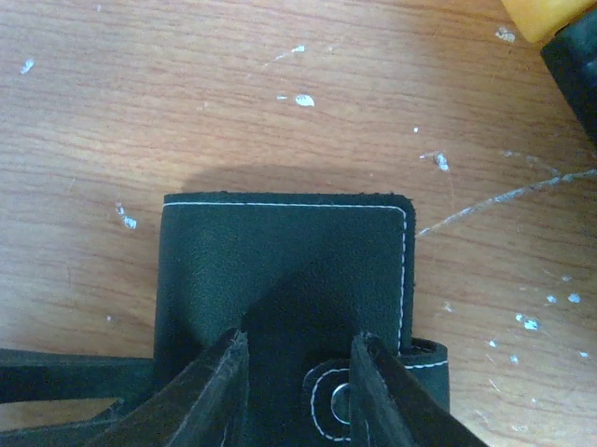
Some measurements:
So how far away from us is the spot at column 244, row 15 in this picture?
Answer: 12.6 centimeters
How much distance lies between the spot at column 127, row 269 and the spot at column 435, row 115, point to point?
Answer: 11.5 centimeters
Compute the depth of the spot at column 593, row 291 in camera coordinates.
Answer: 11.0 centimeters
Is the camera more than 20 centimeters away from the spot at column 127, row 269? Return a boolean.
Answer: false
What's the range from the camera to the spot at column 527, row 332?
Answer: 11.1 centimeters
